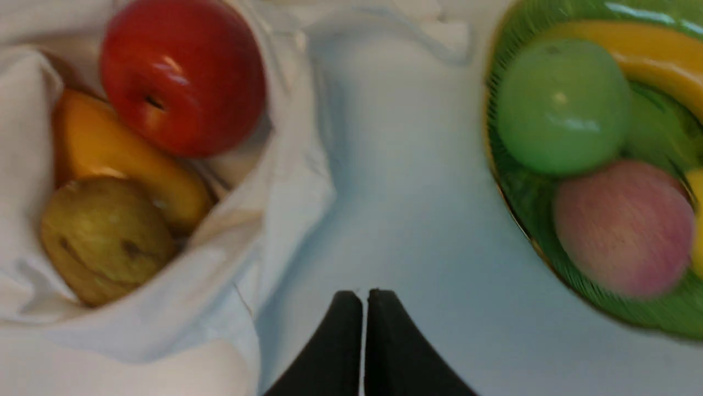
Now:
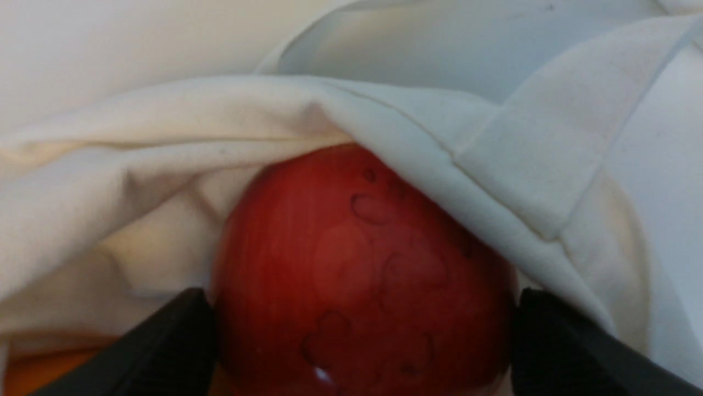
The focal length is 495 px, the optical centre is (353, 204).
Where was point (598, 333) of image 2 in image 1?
on the gripper
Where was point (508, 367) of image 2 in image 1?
moved
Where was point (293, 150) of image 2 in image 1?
out of view
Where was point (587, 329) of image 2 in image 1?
on the gripper
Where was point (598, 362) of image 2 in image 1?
on the gripper
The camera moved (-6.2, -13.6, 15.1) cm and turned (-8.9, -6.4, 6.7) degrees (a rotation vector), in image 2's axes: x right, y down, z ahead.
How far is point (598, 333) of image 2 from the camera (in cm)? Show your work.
Same point in image 1: it moves with the camera, so can't triangulate
Estimated depth ≈ 9.4 cm
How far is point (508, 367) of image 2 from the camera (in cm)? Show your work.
Same point in image 1: it moved, so can't triangulate
Estimated depth ≈ 11.8 cm
